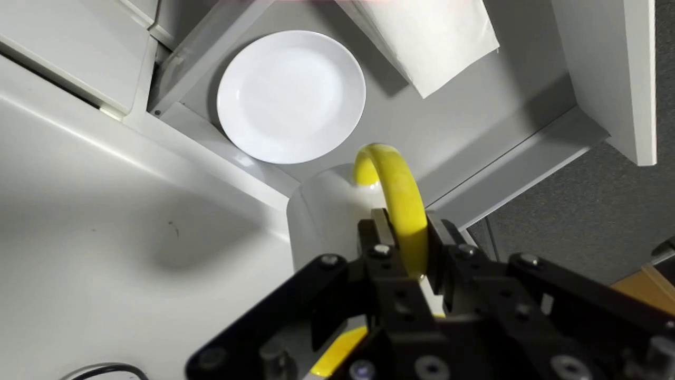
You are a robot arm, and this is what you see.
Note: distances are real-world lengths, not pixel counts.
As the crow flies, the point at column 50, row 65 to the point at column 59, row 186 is 8.3 centimeters.
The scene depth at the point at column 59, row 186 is 24.8 centimeters.
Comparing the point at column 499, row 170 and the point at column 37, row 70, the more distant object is the point at column 499, row 170.
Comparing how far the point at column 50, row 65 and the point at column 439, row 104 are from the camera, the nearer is the point at column 50, row 65.
